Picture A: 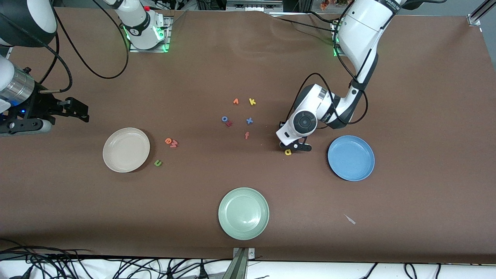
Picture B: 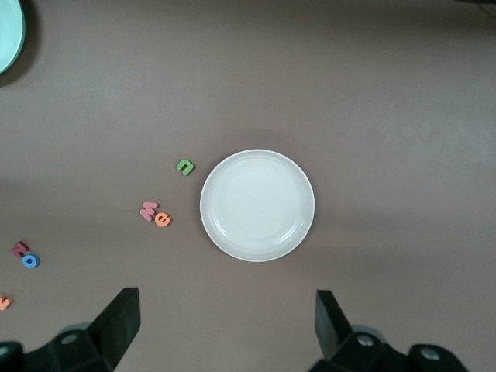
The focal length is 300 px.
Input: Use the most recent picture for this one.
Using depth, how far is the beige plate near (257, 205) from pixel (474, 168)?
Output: About 39.6 centimeters.
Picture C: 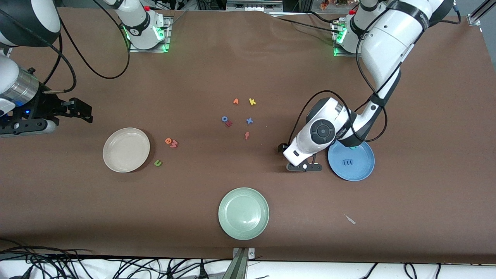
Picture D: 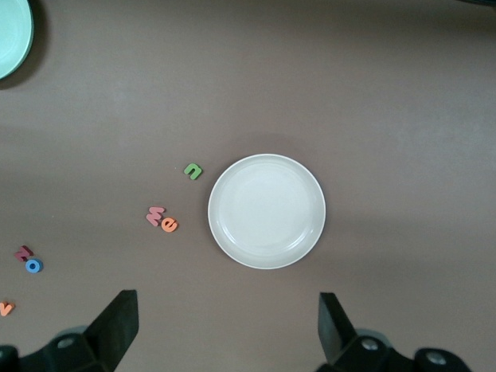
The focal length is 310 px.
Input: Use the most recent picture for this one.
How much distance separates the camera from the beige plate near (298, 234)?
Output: About 54.1 centimeters.
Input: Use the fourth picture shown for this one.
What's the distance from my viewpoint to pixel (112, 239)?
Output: About 55.5 centimeters.
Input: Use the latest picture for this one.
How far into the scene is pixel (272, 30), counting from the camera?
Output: About 50.8 centimeters.
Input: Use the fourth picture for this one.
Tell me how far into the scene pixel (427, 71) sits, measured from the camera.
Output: About 51.1 centimeters.
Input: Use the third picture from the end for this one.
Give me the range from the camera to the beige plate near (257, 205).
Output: About 53.7 centimeters.
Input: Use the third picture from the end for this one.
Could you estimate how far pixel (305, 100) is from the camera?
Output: About 51.9 centimeters.
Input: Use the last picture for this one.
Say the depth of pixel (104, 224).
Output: About 55.2 centimeters.
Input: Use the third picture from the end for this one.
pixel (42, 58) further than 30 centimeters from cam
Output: Yes.
